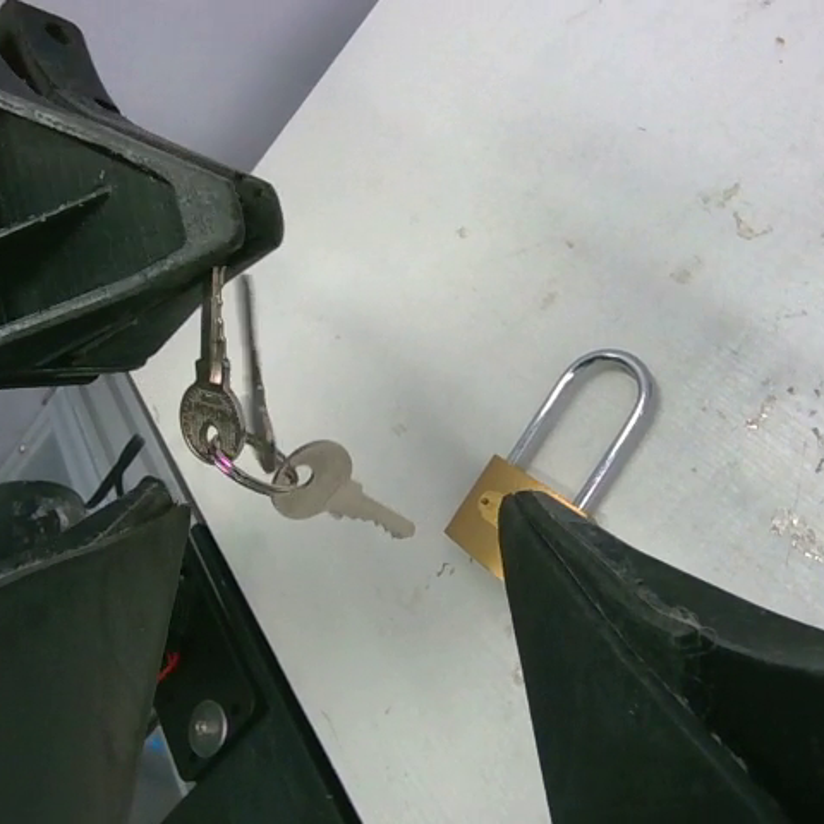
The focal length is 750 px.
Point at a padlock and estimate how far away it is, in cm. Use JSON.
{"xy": [472, 531], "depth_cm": 34.7}
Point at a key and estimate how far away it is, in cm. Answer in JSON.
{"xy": [210, 412], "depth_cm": 15.1}
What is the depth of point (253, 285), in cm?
54.1
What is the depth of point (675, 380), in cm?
32.4
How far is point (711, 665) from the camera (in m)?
0.068
